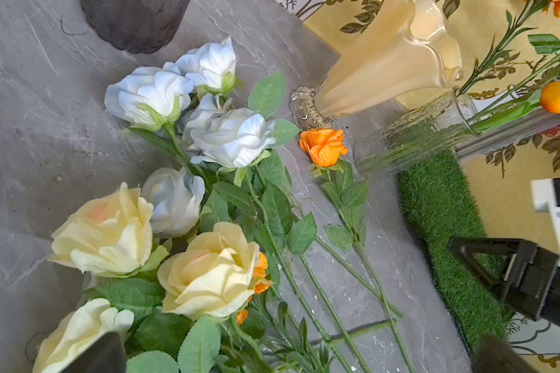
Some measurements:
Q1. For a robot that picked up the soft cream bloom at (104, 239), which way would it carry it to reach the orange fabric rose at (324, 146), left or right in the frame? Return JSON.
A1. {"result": "right"}

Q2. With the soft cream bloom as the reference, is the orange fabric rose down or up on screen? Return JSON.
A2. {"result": "up"}

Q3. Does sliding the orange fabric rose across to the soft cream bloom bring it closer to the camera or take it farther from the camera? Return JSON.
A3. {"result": "closer"}

